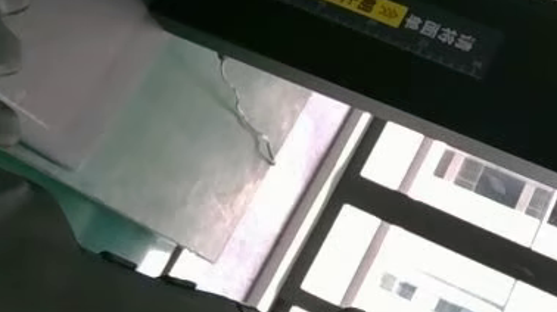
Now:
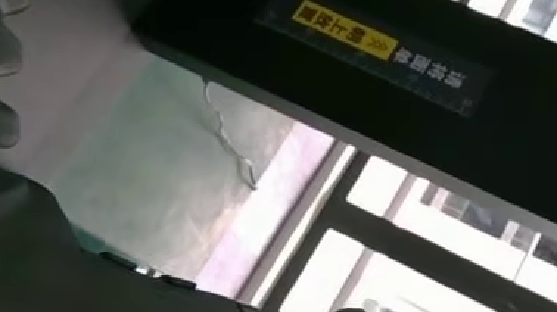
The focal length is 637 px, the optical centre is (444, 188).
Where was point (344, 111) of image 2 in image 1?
[358, 78]
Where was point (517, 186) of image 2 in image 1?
[532, 144]
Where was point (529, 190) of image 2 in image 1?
[544, 148]
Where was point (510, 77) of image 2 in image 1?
[519, 37]
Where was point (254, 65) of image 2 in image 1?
[269, 39]
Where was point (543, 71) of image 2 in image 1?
[551, 30]
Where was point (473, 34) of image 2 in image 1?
out of view
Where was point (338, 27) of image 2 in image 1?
out of view
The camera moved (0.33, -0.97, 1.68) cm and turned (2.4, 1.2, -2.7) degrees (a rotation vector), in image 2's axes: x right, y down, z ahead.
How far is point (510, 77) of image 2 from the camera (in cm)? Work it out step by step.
Match in image 1: (519, 37)
Lens distortion: small
With the camera's turn undone = (519, 37) rotated by (-2.4, -1.2, 2.7) degrees = (511, 69)
Parallax in y = 69 − 77 = -8 px, too small to triangulate
Estimated depth ≈ 52.2 cm
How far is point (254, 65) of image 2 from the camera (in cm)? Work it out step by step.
Match in image 1: (269, 39)
Lens distortion: small
With the camera's turn undone = (269, 39) rotated by (-2.4, -1.2, 2.7) degrees = (263, 58)
Parallax in x = 263 − 254 = 9 px, too small to triangulate
Estimated depth ≈ 52.5 cm
